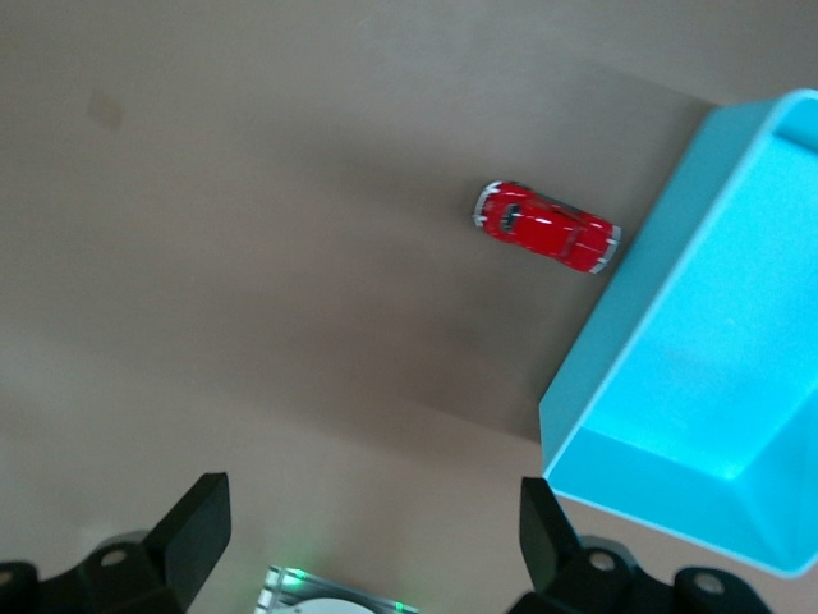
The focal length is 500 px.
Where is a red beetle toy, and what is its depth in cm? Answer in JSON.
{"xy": [547, 227], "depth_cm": 37.9}
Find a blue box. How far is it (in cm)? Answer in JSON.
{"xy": [716, 384], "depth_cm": 45.4}
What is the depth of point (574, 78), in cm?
36.7
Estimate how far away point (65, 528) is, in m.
0.613
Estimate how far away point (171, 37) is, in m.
0.379
